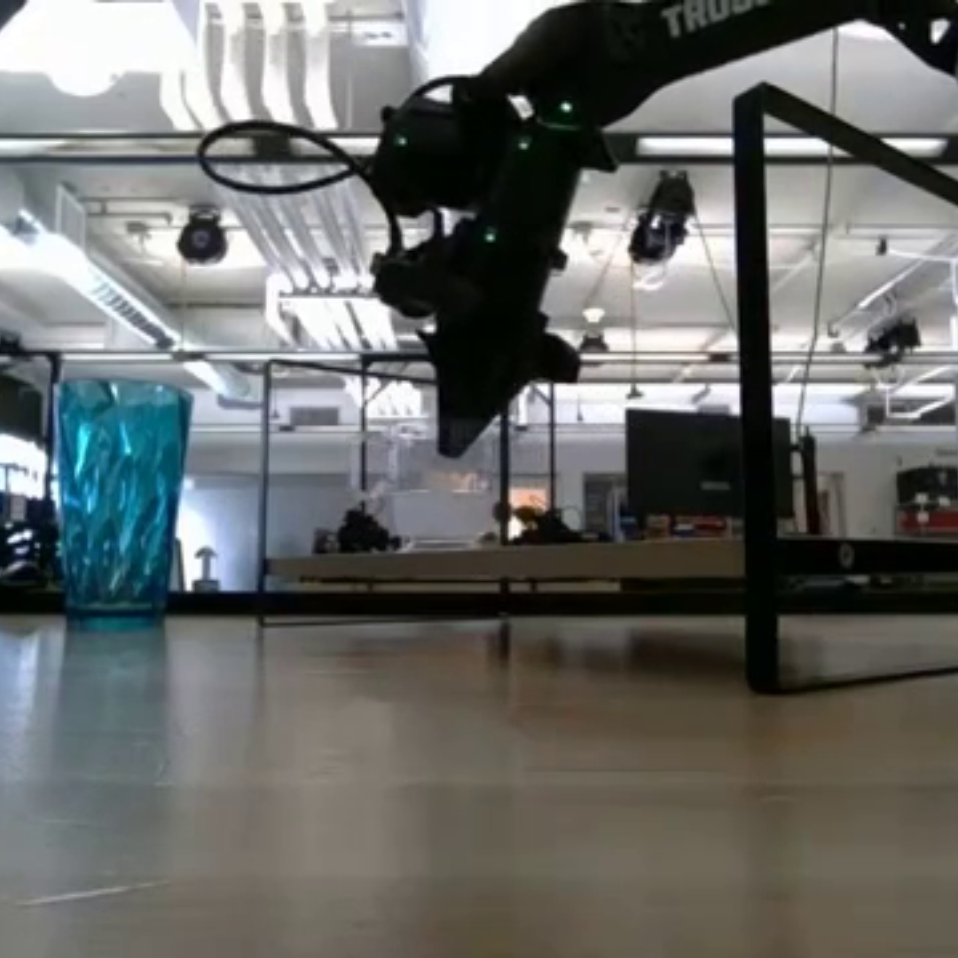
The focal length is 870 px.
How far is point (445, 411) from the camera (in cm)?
55.0
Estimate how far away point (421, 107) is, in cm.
58.0
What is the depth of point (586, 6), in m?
0.520
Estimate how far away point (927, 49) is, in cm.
50.5
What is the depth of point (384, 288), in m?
0.483
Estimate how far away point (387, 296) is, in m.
0.481
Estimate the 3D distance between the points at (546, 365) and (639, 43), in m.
0.214
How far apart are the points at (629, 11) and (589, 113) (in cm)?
6.0
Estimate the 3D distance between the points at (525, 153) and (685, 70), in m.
0.112
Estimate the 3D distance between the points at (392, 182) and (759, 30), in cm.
23.9
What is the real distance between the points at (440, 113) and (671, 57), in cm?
15.1
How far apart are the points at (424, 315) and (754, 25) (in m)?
0.267
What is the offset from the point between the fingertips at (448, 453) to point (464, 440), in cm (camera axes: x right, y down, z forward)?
1.0, -0.8, -0.4
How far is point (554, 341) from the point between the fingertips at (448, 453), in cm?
11.1
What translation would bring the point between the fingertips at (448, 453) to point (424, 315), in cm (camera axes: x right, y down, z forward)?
-1.8, -9.8, 4.9
